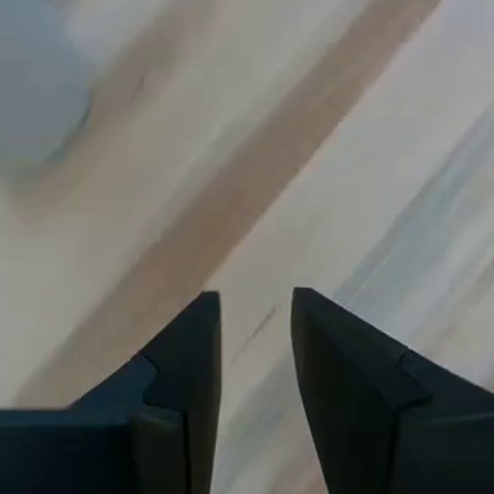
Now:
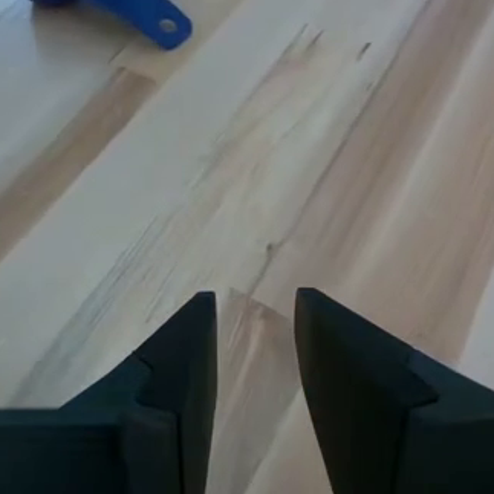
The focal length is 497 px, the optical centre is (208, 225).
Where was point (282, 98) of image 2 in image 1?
out of view
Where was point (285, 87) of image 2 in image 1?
out of view
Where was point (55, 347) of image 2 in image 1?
[440, 178]
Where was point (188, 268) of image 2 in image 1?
out of view
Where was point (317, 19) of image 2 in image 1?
out of view
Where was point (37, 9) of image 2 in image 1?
out of view
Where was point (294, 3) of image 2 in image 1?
out of view
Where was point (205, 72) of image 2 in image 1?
out of view
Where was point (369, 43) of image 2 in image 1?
out of view
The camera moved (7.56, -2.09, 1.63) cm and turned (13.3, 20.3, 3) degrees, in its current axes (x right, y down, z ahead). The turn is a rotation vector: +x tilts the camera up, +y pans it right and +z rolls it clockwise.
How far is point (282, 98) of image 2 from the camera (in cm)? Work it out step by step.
In image 1: out of view, so can't triangulate
Depth ~ 25.0 cm
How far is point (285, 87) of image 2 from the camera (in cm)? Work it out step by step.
In image 1: out of view, so can't triangulate
Depth ~ 25.4 cm
